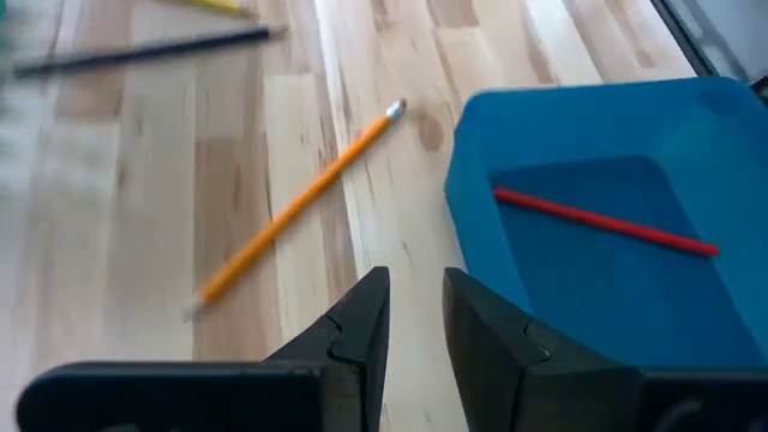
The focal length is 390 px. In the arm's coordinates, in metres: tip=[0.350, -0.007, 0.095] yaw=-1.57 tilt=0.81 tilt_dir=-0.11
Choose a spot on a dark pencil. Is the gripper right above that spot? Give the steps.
Dark pencil: pixel (145, 51)
Spot straight below the gripper: (382, 345)
Error right in the image ≈ -0.167 m
Error up in the image ≈ 0.190 m
Image right, in the arm's axes = (cos(yaw), sin(yaw)) = (cos(-1.57), sin(-1.57)) = (0.001, -1.000)
Image up, in the arm's axes = (-sin(yaw), cos(yaw)) = (1.000, 0.001)
Move = error right * image right + error up * image up = -0.167 * (0.001, -1.000) + 0.190 * (1.000, 0.001) = (0.190, 0.167) m
Target = tip + move = (0.350, -0.007) + (0.190, 0.167) = (0.540, 0.160) m
Distance to move = sqrt(0.190^2 + 0.167^2) = 0.253 m
Lined up (within 0.02 m)? 0.253 >= 0.02, so no
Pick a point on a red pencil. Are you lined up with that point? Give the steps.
Red pencil: pixel (601, 221)
Spot straight below the gripper: (382, 345)
Error right in the image ≈ 0.145 m
Error up in the image ≈ 0.081 m
Image right, in the arm's axes = (cos(yaw), sin(yaw)) = (cos(-1.57), sin(-1.57)) = (0.001, -1.000)
Image up, in the arm's axes = (-sin(yaw), cos(yaw)) = (1.000, 0.001)
Move = error right * image right + error up * image up = 0.145 * (0.001, -1.000) + 0.081 * (1.000, 0.001) = (0.081, -0.145) m
Target = tip + move = (0.350, -0.007) + (0.081, -0.145) = (0.431, -0.152) m
Distance to move = sqrt(0.081^2 + (-0.145)^2) = 0.166 m
Lined up (within 0.02 m)? 0.166 >= 0.02, so no
